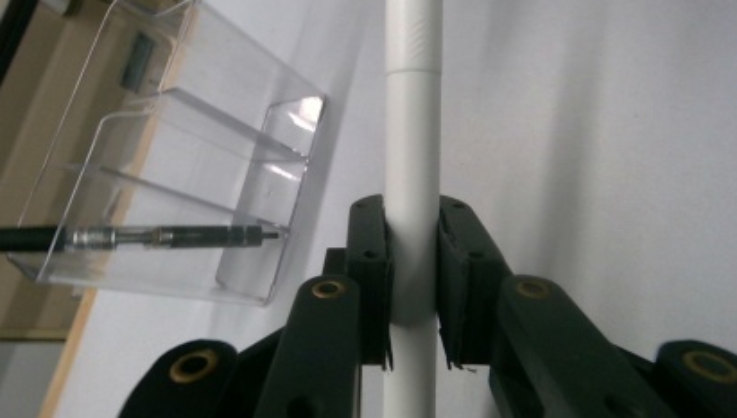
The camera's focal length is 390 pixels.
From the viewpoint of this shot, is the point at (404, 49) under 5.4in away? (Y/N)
Y

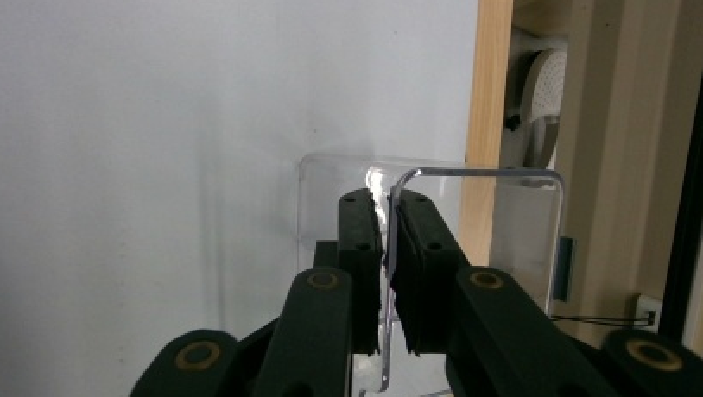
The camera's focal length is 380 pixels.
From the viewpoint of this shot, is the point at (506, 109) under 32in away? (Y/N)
N

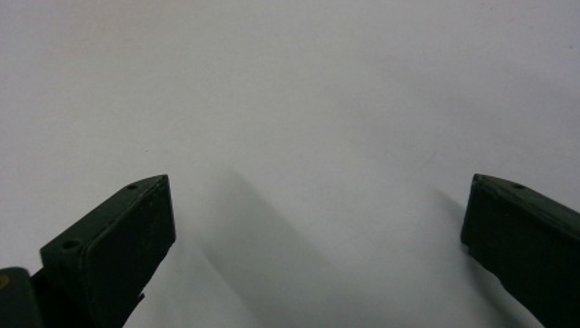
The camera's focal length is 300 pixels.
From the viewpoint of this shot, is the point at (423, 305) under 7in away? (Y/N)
Y

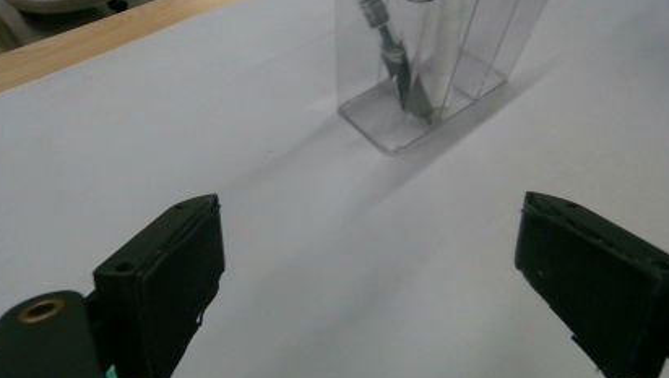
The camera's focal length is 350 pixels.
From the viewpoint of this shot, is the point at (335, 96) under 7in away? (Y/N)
N

